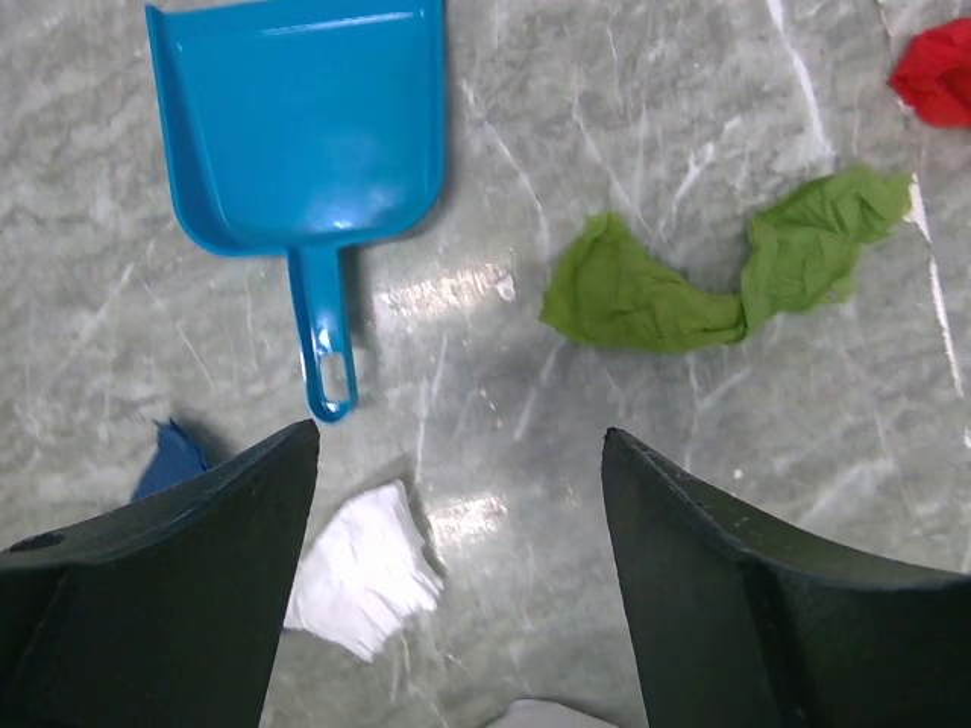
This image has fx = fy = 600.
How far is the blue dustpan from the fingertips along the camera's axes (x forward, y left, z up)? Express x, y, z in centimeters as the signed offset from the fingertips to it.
(10.9, 7.4, 13.2)

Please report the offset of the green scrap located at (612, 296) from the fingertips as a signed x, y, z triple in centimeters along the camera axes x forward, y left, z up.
(9.9, -6.0, 4.8)

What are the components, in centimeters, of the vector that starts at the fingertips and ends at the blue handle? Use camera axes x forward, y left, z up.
(10.0, 6.5, 5.5)

